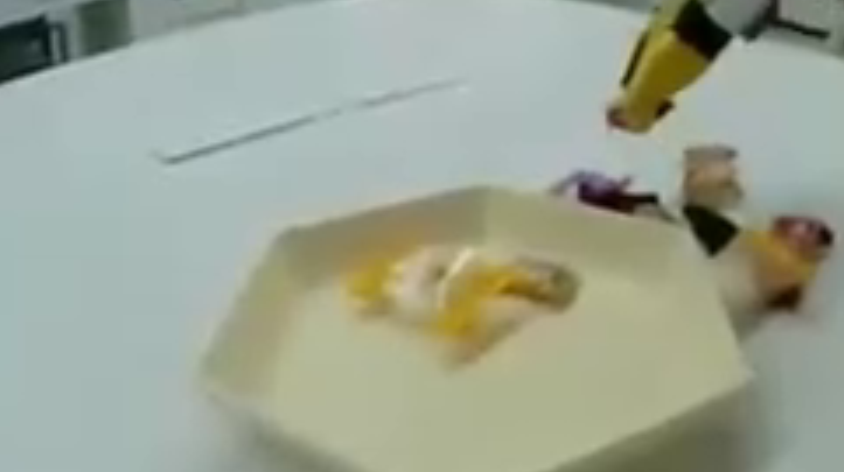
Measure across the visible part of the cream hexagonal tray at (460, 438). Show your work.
True size ≈ 20.0 cm
Opposite edges: (240, 409), (720, 295)
Apparent size = √((720 - 240)² + (409 - 295)²) = 493 px
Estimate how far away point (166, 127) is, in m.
0.61
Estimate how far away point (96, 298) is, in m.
0.36
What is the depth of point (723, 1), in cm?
33.7
